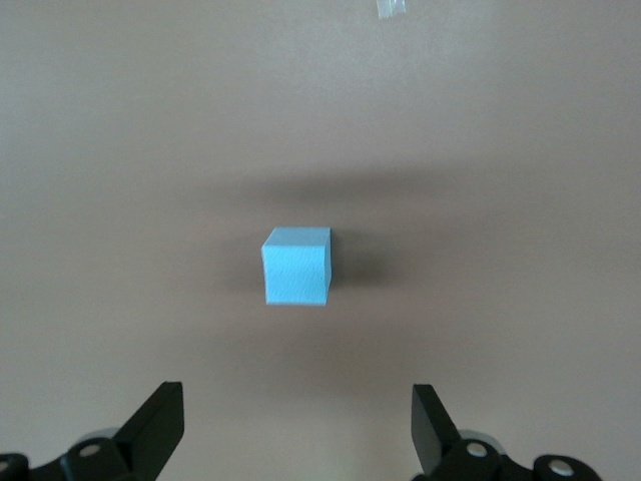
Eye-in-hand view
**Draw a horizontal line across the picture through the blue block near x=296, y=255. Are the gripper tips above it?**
No.

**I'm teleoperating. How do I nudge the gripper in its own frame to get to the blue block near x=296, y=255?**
Left: 1.5 centimetres, up: 3.5 centimetres, forward: 20.4 centimetres.

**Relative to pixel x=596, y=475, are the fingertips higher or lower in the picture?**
Higher.

